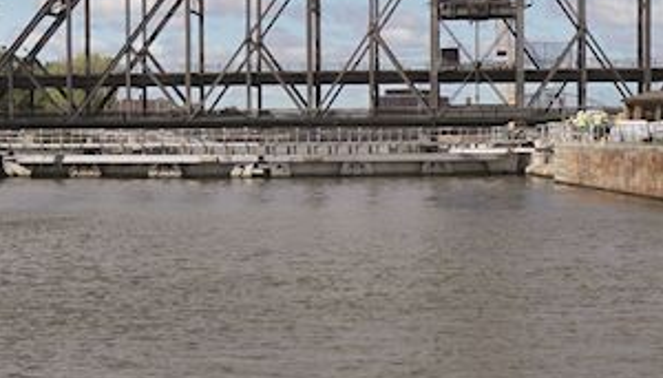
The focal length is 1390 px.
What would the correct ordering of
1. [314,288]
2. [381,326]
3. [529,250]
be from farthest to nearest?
[529,250], [314,288], [381,326]

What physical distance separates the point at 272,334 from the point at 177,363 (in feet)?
12.8

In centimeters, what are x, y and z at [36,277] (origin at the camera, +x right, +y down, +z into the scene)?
(-866, 262, 4055)

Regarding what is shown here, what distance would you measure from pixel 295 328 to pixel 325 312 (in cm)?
253

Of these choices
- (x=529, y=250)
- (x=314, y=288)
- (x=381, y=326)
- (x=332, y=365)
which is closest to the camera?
(x=332, y=365)

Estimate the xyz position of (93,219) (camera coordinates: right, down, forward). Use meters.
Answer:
(-11.12, 1.48, 64.78)

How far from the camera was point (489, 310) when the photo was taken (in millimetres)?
34089

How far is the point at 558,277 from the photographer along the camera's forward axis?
1616 inches

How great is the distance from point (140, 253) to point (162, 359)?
2136 cm

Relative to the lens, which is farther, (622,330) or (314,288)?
(314,288)

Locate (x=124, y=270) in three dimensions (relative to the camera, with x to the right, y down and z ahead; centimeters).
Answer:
(-631, 251, 4239)

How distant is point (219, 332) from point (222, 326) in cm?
94

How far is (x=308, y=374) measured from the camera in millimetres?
25588

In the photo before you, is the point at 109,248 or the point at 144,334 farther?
the point at 109,248

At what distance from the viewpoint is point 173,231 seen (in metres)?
58.4

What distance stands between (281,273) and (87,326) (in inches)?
466

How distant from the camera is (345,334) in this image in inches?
1184

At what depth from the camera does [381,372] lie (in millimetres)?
25931

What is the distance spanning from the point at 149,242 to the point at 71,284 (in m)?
13.8

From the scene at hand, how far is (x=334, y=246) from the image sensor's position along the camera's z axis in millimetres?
51417

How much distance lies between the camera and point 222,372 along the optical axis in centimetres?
2571

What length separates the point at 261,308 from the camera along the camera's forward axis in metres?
34.1

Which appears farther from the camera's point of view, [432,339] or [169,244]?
[169,244]
